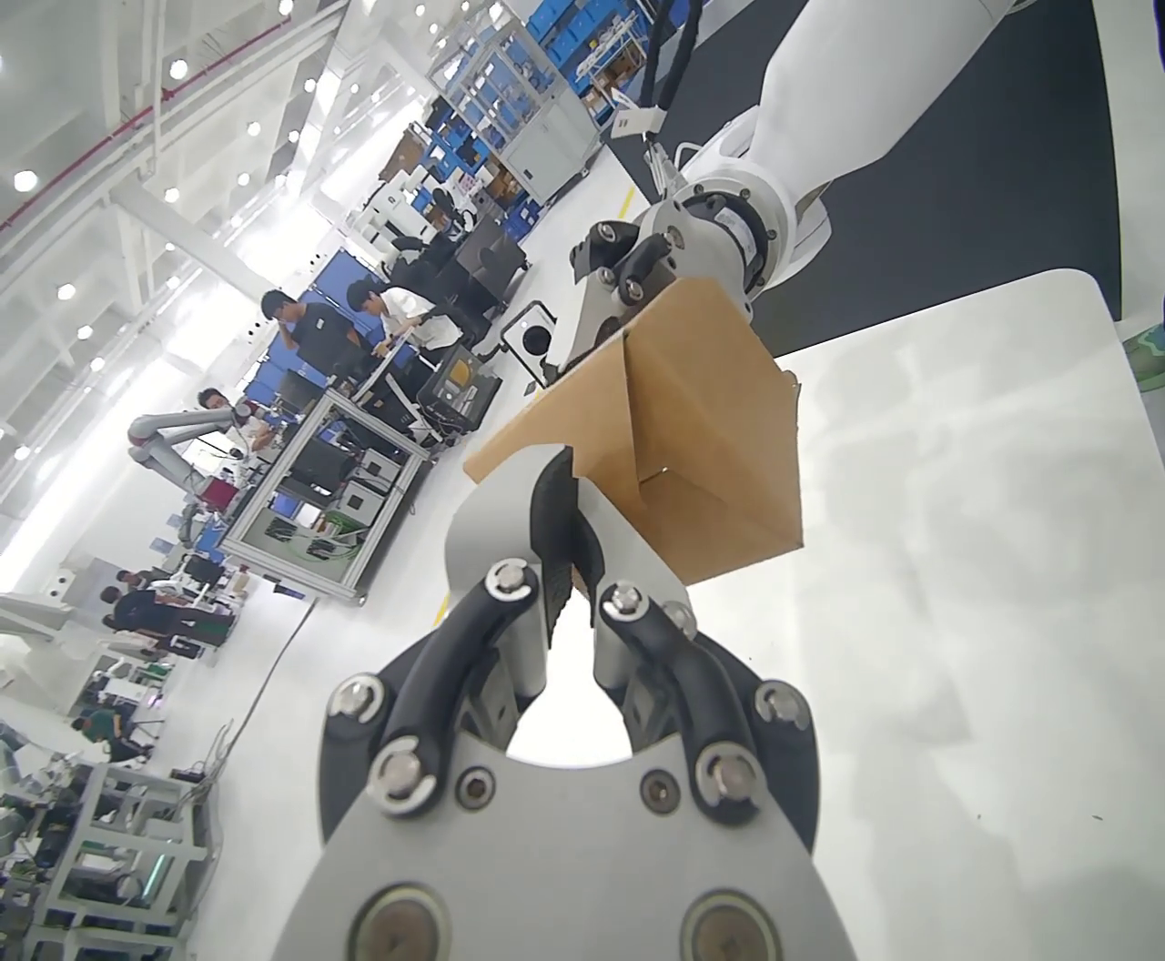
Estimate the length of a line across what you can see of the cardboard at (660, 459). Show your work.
True span: about 7.9 cm
Opposite edges: (580, 364), (749, 564)
Apparent span = sqrt((749 - 580)^2 + (564 - 364)^2) = 262 px
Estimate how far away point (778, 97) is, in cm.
22.0
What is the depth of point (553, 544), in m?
0.111
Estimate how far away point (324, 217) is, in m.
5.669
